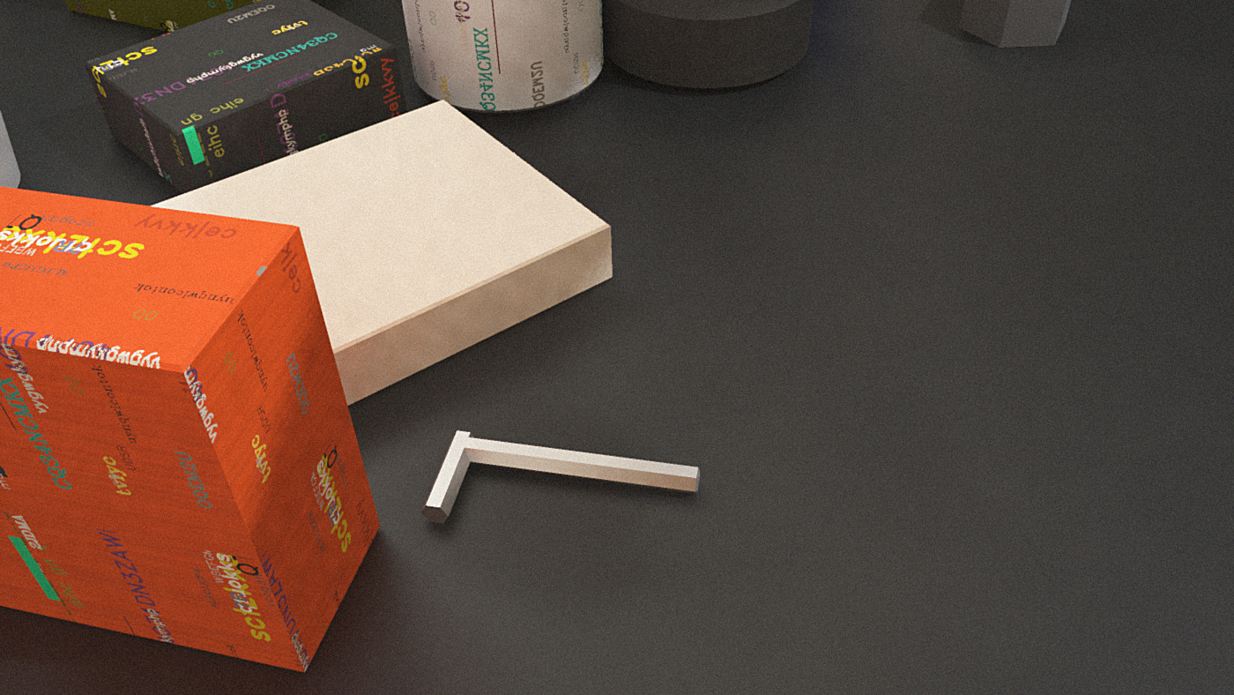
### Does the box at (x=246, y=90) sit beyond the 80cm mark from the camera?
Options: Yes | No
No

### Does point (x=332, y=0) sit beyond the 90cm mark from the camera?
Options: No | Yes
No

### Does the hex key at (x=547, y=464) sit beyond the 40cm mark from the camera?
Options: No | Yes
No

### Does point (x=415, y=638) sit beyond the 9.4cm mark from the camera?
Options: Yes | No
Yes

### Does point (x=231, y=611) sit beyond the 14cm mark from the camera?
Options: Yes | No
Yes

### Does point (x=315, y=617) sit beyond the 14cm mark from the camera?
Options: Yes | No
Yes

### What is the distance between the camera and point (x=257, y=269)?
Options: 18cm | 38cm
18cm

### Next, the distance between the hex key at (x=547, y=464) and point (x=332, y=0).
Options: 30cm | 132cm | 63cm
30cm

